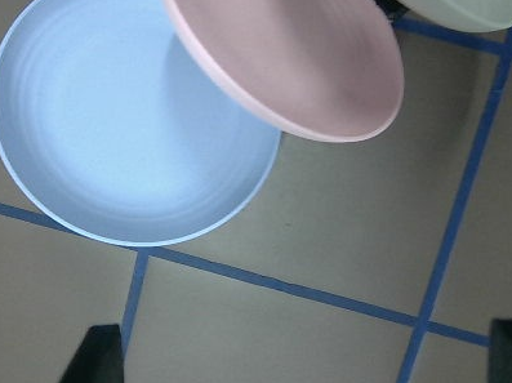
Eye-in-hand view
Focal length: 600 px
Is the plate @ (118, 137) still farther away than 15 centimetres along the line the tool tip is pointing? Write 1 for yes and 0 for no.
1

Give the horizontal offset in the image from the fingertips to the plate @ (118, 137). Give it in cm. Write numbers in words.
left by twelve centimetres

